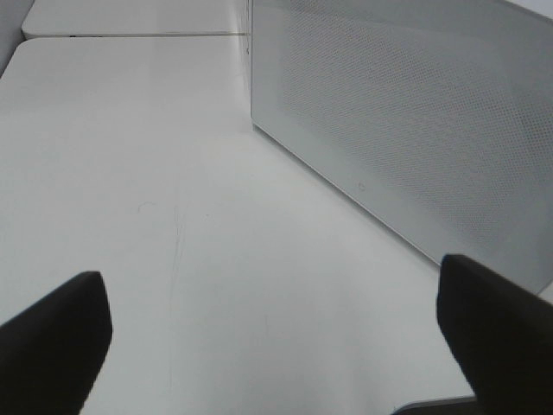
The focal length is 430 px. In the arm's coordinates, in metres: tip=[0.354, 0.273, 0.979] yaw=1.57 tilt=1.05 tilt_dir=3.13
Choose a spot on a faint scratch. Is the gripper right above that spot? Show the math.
Faint scratch: at (176, 250)
Spot straight below the gripper: below the picture
Gap right in the picture ≈ -0.084 m
Gap up in the picture ≈ 0.166 m
Picture right, in the arm's axes = (cos(yaw), sin(yaw)) = (cos(1.57), sin(1.57)) = (0.001, 1.000)
Picture up, in the arm's axes = (-sin(yaw), cos(yaw)) = (-1.000, 0.001)
Move = gap right × picture right + gap up × picture up = -0.084 × (0.001, 1.000) + 0.166 × (-1.000, 0.001) = (-0.166, -0.084) m
New position = tip + move = (0.354, 0.273) + (-0.166, -0.084) = (0.188, 0.189) m
Length of the move = √((-0.166)² + (-0.084)²) = 0.186 m
Lined up (within 0.02 m)? 0.186 ≥ 0.02, so no
